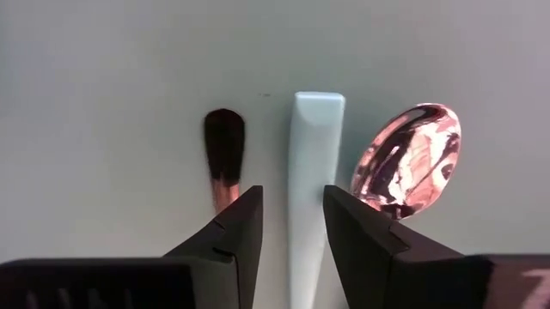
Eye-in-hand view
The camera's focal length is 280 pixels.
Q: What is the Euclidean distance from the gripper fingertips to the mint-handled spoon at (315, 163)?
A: 0.016 metres
